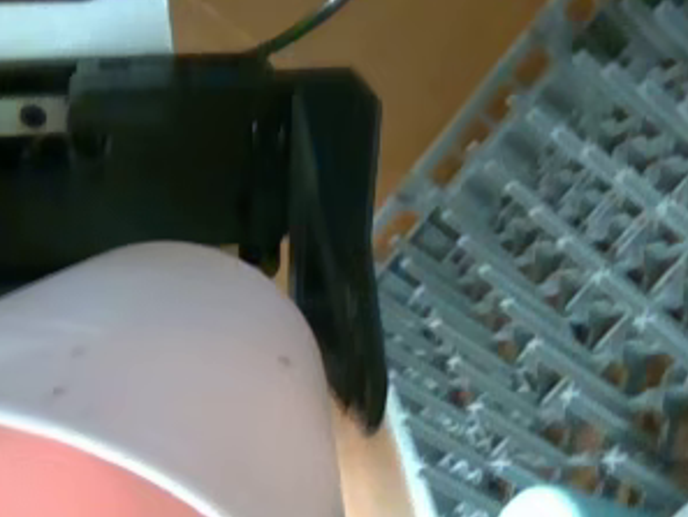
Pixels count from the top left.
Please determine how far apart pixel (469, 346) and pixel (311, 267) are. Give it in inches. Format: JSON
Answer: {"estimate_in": 18.3}
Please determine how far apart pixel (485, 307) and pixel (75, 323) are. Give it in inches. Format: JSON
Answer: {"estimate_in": 22.5}
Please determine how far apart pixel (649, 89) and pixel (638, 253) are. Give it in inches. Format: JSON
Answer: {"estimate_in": 4.8}
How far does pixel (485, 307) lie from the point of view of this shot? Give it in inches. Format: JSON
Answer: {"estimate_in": 24.9}
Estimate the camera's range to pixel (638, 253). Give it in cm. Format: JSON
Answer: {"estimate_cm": 52.7}
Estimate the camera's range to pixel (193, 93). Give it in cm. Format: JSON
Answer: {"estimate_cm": 17.1}
